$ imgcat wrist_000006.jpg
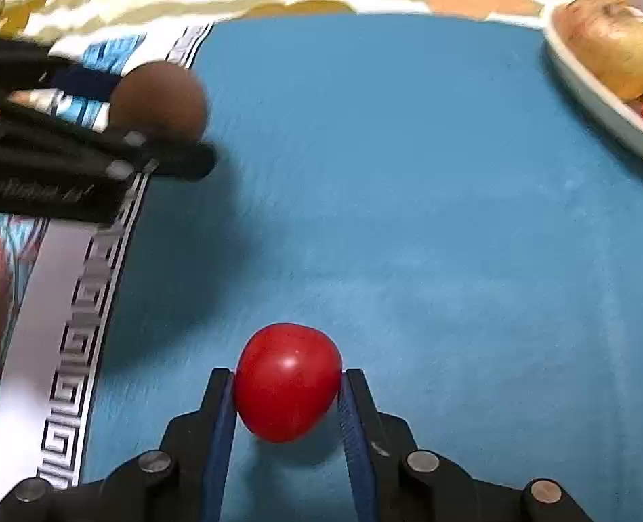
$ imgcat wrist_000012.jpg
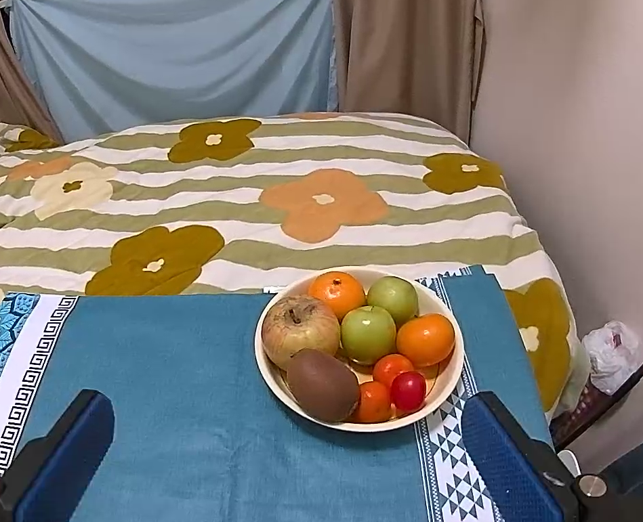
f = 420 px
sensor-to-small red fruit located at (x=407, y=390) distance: 13.0in
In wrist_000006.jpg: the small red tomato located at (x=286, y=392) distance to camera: 4.3in
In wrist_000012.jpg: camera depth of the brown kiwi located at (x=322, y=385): 12.4in
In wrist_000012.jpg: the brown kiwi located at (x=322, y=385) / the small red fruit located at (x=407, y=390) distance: 2.9in
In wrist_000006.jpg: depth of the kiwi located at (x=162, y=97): 6.1in
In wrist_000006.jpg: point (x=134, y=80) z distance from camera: 6.3in
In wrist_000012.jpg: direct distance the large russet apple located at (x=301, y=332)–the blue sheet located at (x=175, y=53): 57.6in
